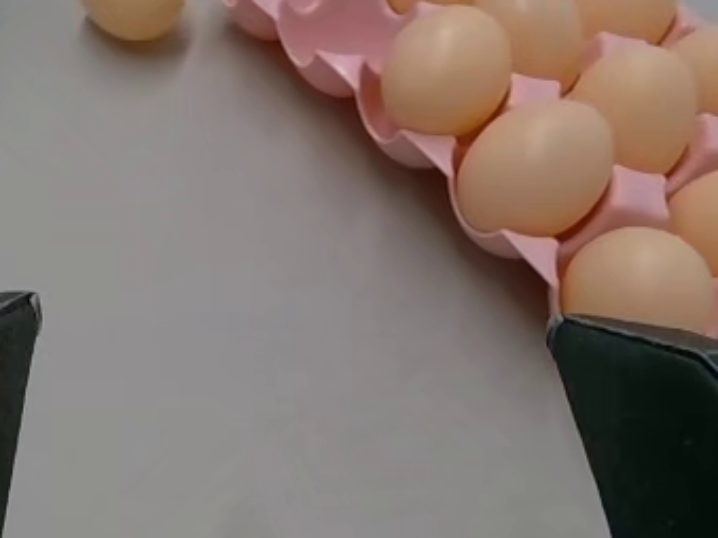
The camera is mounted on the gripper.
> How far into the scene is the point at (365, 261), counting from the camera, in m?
The camera is 0.272 metres from the point at (365, 261).
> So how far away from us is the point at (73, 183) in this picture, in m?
The depth is 0.274 metres.
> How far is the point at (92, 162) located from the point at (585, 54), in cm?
Straight line: 17.5 centimetres.
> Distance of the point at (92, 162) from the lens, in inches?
It's roughly 11.0 inches from the lens.
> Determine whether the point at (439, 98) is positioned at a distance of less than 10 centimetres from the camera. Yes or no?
No.
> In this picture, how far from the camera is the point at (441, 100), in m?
I'd estimate 0.261 metres.
